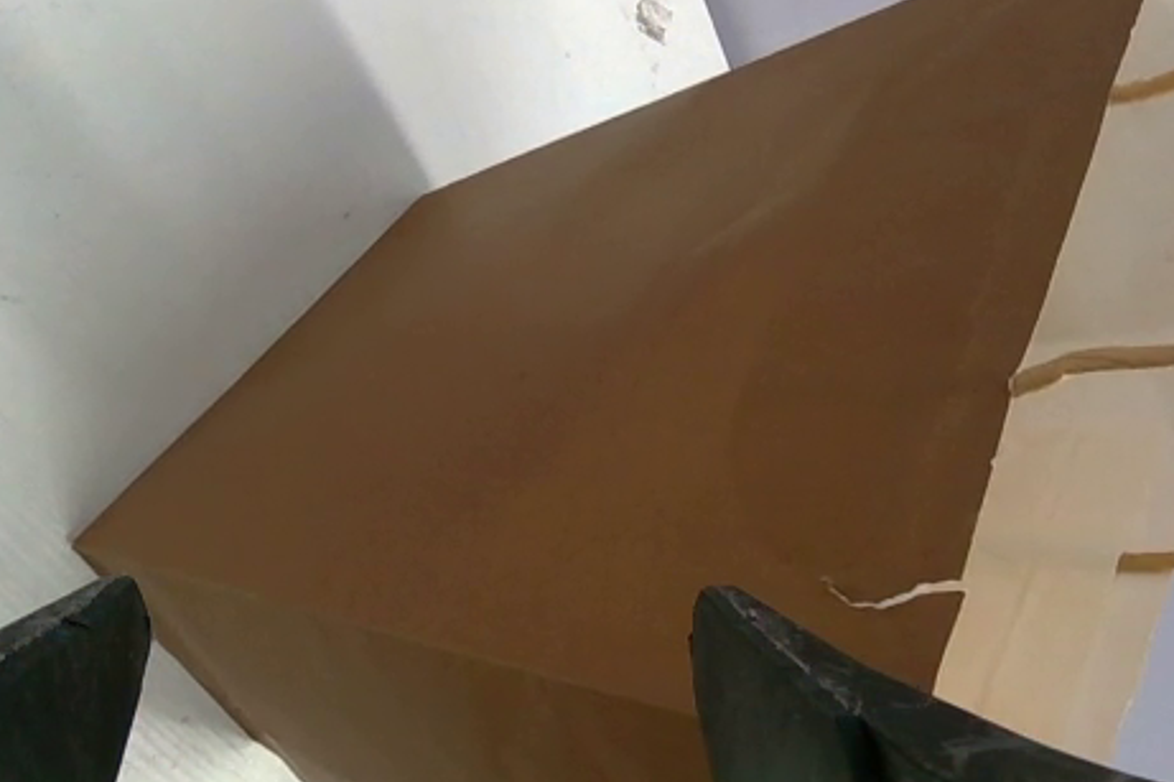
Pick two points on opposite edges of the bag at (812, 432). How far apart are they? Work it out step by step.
Physical size: about 24.2 cm
Edges: (552, 146), (1106, 754)
Apparent size = sqrt((1106 - 552)^2 + (754 - 146)^2) = 823 px
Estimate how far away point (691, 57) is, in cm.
55.3
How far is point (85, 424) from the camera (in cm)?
33.2
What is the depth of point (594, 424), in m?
0.222
